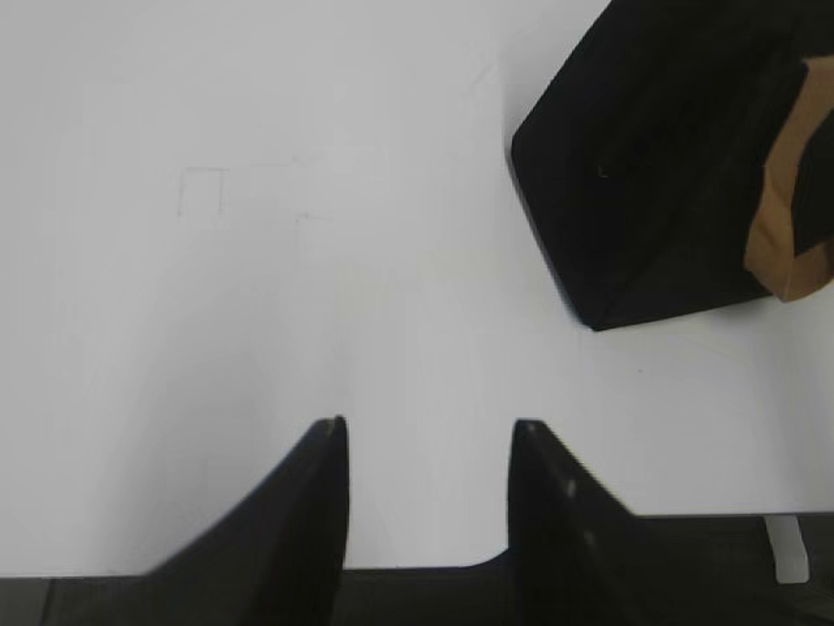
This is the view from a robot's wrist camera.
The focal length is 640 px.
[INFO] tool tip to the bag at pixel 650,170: 26.1 cm.
